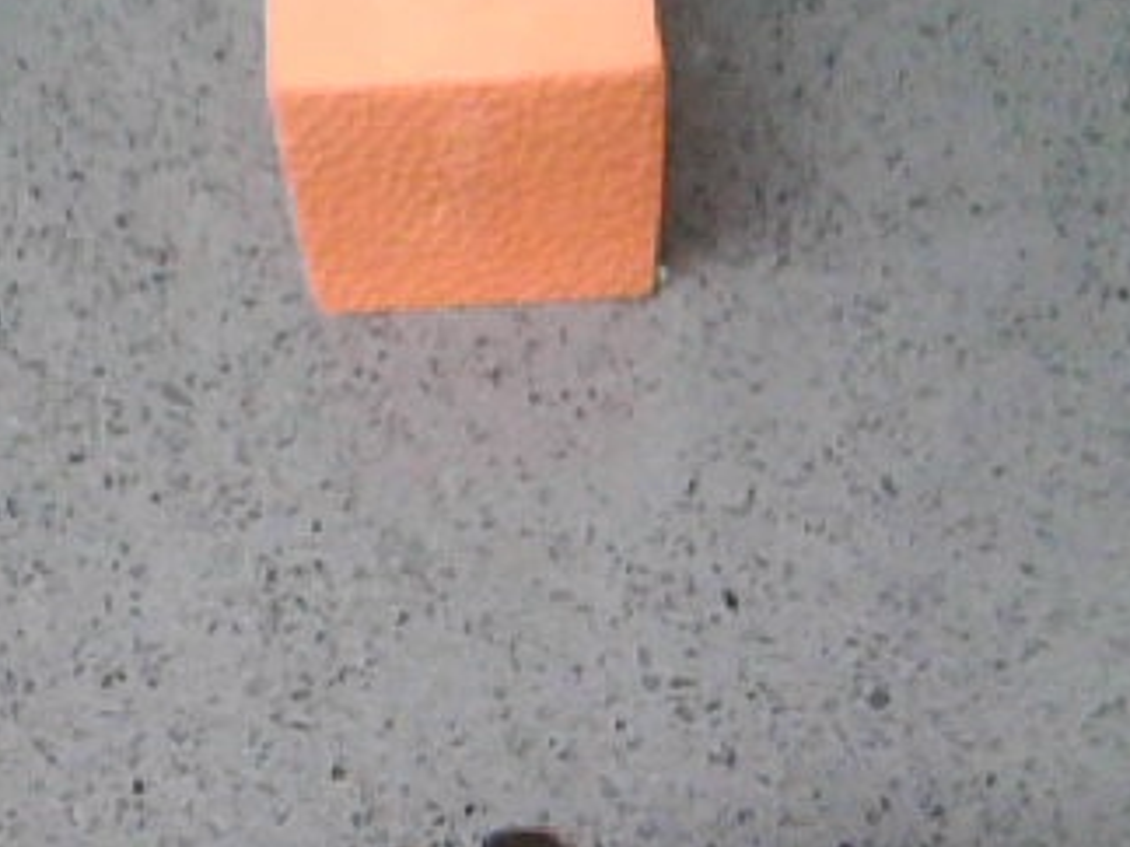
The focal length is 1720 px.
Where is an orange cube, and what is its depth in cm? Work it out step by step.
Location: (470, 71)
Edge pixels: (267, 55), (655, 30)
Span in the image = √((655 − 267)² + (55 − 30)²) = 389 px
Physical span ≈ 5.6 cm
Distance from the camera = focal length × physical span / span in the image = 1720 × 5.6 / 389 = 24.8 cm
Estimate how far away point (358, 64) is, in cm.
25.0
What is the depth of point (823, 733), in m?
0.26
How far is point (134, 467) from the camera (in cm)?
29.0
